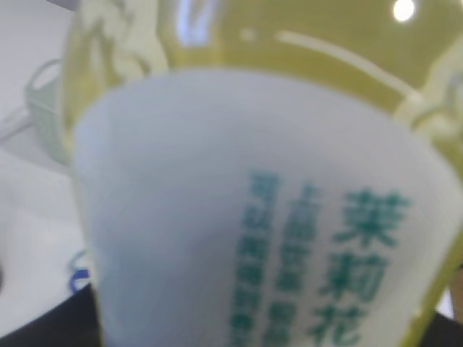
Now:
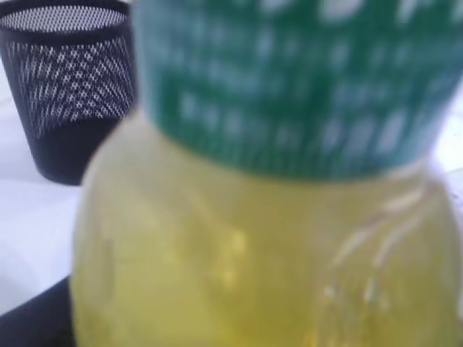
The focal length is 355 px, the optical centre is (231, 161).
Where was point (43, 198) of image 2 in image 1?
out of view
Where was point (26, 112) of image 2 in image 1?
out of view
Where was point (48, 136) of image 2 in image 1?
out of view
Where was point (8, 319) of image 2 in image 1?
on the gripper
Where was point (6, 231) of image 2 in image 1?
out of view
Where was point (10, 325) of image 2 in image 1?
on the gripper
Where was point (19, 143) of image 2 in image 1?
out of view
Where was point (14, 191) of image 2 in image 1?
out of view
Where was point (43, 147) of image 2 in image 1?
out of view
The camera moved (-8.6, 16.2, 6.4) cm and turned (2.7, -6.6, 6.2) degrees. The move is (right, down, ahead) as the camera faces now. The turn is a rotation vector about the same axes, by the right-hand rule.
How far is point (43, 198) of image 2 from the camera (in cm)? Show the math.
Same point in image 1: out of view, so can't triangulate
Estimated depth: about 23.1 cm
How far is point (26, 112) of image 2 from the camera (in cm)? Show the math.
Same point in image 1: out of view, so can't triangulate
Estimated depth: about 22.1 cm
